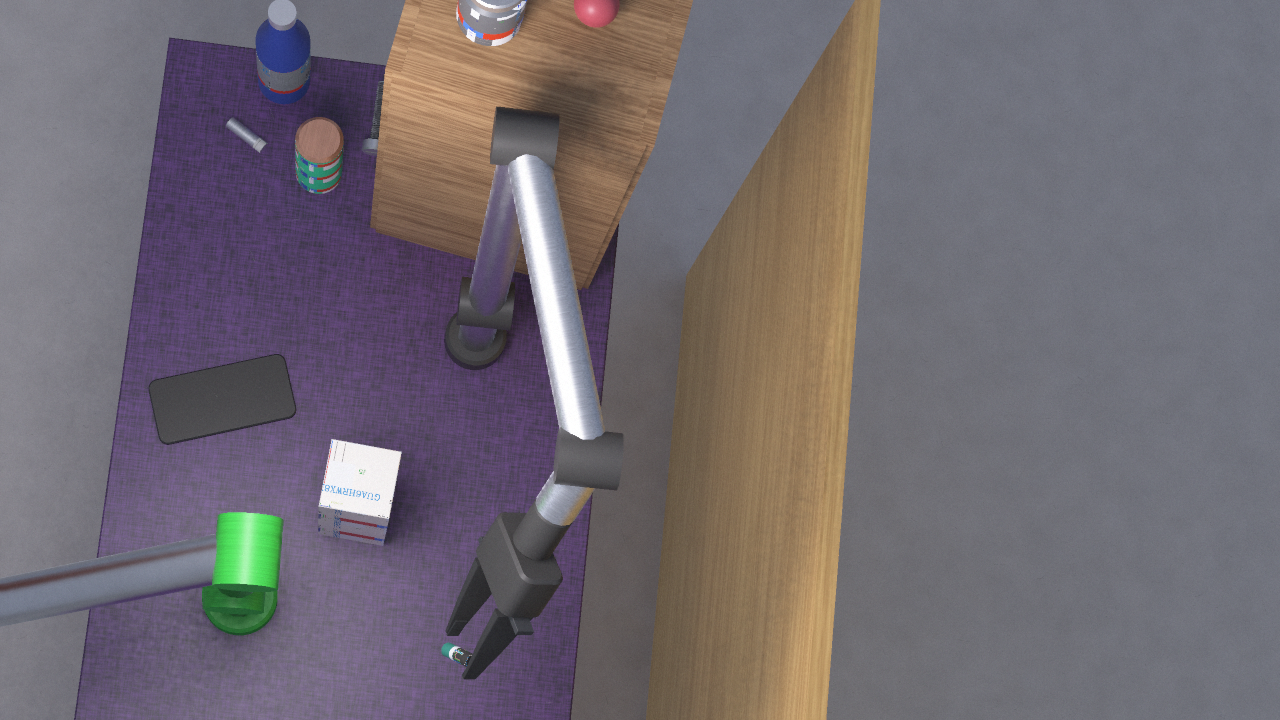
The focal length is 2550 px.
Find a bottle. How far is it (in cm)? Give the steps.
Position in the image: (283, 54)
Edge pixels: (256, 52), (309, 52)
Apparent size = 309 - 256 = 53 px
True size ≈ 5.8 cm
Depth = focal length × true size / apparent size = 2550 × 5.8 / 53 = 279.1 cm
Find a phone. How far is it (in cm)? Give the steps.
Position in the image: (222, 399)
Edge pixels: (154, 413), (290, 384)
Apparent size = √((290 - 154)² + (413 - 384)²) = 139 px
True size ≈ 15.3 cm
Depth = focal length × true size / apparent size = 2550 × 15.3 / 139 = 280.7 cm
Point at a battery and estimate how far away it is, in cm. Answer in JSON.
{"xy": [246, 134], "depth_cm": 290.7}
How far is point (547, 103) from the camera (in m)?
2.372
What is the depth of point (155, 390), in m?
2.840
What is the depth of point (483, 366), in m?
2.881
